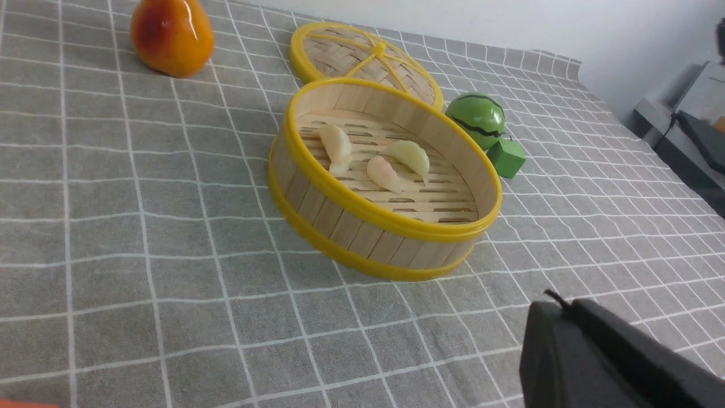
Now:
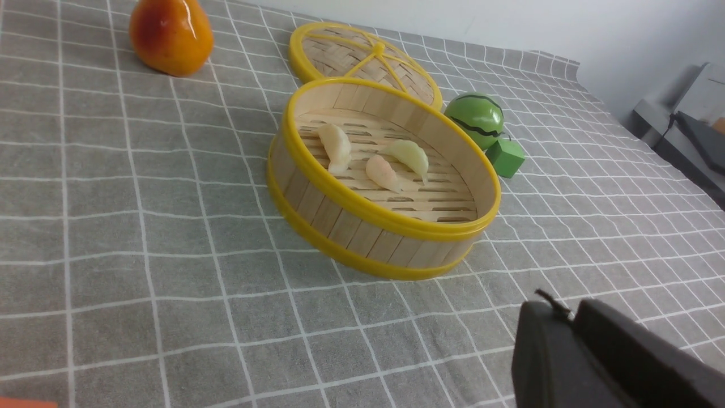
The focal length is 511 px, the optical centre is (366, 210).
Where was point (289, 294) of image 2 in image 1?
[290, 295]
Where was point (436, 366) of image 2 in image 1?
[438, 367]
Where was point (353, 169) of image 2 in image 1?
[354, 170]
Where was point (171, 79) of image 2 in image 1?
[172, 80]
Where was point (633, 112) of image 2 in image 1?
[634, 111]
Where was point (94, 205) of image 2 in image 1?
[95, 207]
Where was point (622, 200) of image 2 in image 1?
[623, 201]
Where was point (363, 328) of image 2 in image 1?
[365, 330]
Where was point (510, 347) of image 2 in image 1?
[511, 347]
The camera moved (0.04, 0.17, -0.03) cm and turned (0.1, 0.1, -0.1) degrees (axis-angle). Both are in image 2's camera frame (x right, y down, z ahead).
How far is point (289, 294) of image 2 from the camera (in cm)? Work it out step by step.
In image 1: (290, 295)
Lens distortion: small
Without the rotation = (290, 295) rotated by (-0.1, -0.1, 0.1) degrees = (289, 296)
Parallax in y = 296 - 294 = 2 px, too small to triangulate
Depth by eye ≈ 40.4 cm
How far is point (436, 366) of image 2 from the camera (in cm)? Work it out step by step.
In image 1: (438, 367)
Lens distortion: small
Without the rotation = (438, 367) rotated by (-0.1, -0.1, 0.1) degrees = (437, 368)
Parallax in y = 368 - 366 = 2 px, too small to triangulate
Depth by eye ≈ 42.6 cm
